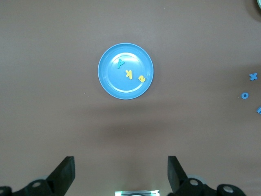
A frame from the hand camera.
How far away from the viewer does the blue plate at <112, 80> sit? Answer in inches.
About 22.9 in.
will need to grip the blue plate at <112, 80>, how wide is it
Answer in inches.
About 7.8 in.
